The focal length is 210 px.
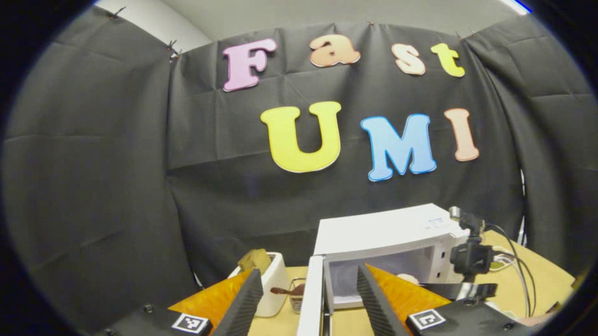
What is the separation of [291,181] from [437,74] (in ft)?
3.556

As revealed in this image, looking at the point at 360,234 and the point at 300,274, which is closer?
the point at 360,234

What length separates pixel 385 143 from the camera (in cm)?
86.9

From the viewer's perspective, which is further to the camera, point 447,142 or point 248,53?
point 248,53

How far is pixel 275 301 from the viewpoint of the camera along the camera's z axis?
507mm

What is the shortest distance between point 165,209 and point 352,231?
0.785m

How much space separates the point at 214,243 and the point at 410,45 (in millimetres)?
1644

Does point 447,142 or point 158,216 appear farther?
point 447,142

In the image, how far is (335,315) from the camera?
45.8 cm

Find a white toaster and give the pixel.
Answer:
[270, 284]

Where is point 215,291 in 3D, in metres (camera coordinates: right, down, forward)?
(-0.052, 0.085, 0.097)

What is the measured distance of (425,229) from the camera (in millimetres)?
453

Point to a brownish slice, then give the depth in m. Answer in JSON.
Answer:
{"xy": [255, 260], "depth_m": 0.560}

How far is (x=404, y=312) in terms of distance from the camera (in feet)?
0.216

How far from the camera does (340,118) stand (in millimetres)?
894

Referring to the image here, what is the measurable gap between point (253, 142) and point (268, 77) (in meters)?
0.399

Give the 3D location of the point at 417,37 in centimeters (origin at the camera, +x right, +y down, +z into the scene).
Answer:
(74.8, -97.7, 90.0)

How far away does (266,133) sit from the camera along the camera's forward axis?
88.7 cm

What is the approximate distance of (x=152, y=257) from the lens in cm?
62.5
